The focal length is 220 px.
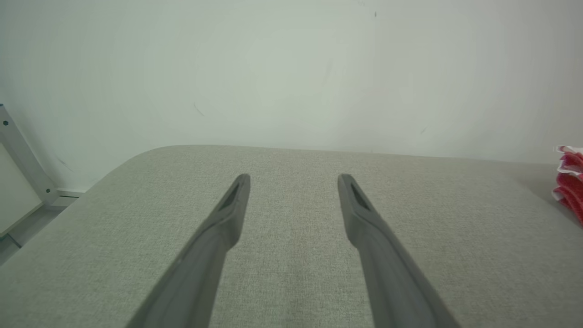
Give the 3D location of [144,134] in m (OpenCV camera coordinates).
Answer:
(-0.374, -0.056, 0.564)

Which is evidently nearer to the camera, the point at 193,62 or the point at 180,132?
the point at 193,62

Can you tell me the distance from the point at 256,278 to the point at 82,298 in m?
0.141

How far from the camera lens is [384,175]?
331mm

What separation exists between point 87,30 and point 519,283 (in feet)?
2.584

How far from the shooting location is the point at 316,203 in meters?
0.265

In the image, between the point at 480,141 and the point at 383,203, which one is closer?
the point at 383,203

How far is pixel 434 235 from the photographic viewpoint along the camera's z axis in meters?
0.228

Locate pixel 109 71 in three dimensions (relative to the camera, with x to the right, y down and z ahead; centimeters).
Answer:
(-40.9, -19.2, 49.0)

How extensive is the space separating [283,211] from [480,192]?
28.0 cm

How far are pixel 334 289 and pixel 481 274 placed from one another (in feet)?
0.454

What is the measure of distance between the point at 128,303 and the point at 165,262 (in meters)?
0.038

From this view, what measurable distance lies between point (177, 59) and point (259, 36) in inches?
7.35

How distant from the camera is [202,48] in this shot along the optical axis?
46.6cm

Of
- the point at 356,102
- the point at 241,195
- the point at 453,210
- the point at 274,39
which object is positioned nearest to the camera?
the point at 241,195

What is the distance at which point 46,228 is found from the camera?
24.3 cm

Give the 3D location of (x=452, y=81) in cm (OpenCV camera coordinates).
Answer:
(37.1, -16.9, 49.2)

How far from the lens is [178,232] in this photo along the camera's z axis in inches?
8.93

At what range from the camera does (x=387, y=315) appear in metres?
0.055

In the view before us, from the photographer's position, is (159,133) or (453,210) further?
(159,133)

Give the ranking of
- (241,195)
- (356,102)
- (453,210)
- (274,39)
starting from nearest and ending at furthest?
(241,195)
(453,210)
(274,39)
(356,102)

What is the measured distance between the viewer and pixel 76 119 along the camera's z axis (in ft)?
1.793

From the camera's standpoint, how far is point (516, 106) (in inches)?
20.35
